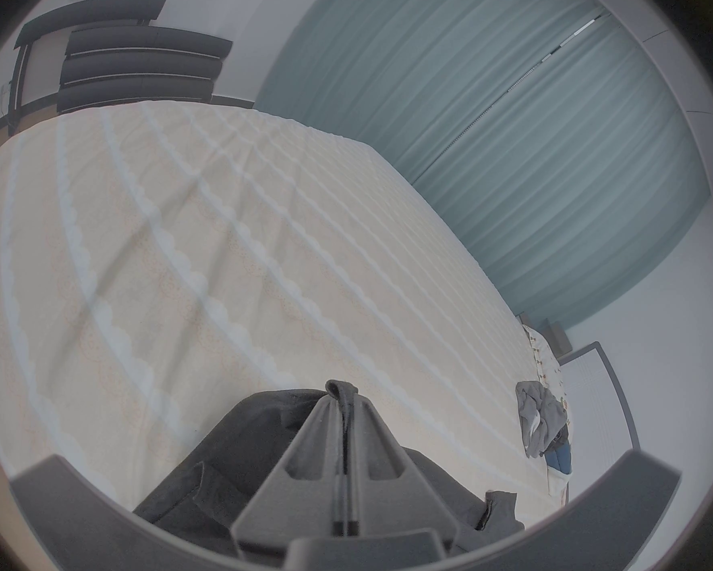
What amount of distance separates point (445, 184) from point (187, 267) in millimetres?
1532

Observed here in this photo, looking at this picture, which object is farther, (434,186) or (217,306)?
(434,186)

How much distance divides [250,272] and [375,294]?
0.567 feet

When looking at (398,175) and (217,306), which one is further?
(398,175)

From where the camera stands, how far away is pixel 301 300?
21.2 cm

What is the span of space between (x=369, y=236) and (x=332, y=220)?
0.083m

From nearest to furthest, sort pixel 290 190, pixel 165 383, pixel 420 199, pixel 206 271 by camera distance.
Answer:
1. pixel 165 383
2. pixel 206 271
3. pixel 290 190
4. pixel 420 199

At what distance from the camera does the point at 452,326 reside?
1.351 ft

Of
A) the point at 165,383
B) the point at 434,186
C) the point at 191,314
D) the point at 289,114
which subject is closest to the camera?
the point at 165,383

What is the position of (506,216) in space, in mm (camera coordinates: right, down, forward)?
(1029, -474, 1219)

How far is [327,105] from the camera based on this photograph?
1.357 metres

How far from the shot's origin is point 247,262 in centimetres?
19.2

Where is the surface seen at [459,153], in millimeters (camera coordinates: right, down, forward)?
(691, -872, 1175)

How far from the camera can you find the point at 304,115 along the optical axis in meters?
1.470

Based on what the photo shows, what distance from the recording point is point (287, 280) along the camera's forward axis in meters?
0.215

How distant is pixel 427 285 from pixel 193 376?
42.3 centimetres

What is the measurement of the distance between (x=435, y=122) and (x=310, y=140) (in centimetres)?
112.4

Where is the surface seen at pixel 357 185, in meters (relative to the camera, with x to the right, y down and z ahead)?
(0.005, -0.261, 0.518)

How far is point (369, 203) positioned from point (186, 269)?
424mm

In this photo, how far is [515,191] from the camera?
1.132m

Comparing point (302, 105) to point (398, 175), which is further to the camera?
point (302, 105)

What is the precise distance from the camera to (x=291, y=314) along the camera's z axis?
0.642 feet

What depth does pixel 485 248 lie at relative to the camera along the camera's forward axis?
1370 mm
